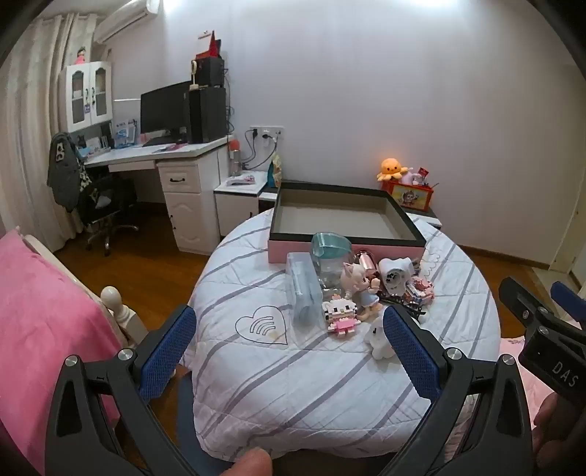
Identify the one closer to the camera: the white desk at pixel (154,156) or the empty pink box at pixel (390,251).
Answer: The empty pink box.
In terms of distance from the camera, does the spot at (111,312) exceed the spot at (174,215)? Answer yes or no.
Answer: No.
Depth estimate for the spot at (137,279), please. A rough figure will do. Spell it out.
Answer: One hundred twenty-five centimetres.
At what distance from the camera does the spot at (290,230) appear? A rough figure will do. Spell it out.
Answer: Forty-six centimetres.
